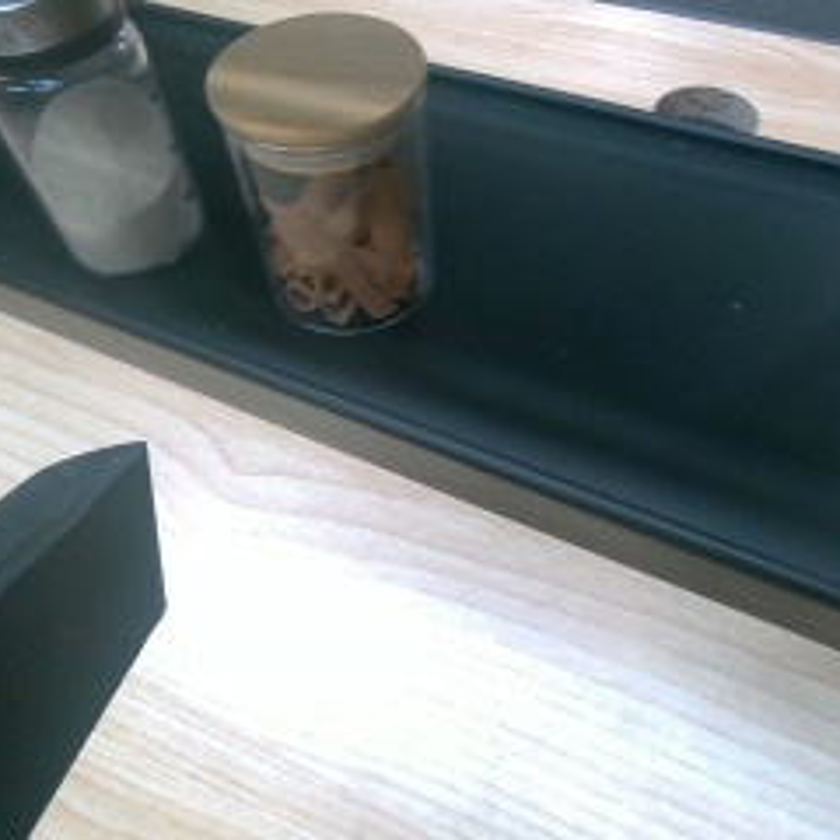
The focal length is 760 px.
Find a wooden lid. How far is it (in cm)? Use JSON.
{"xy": [313, 82], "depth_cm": 22.3}
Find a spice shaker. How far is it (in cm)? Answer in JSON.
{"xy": [61, 78], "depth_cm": 23.4}
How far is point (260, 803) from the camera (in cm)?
20.3
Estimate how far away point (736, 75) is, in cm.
37.2
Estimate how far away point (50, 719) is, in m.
0.07
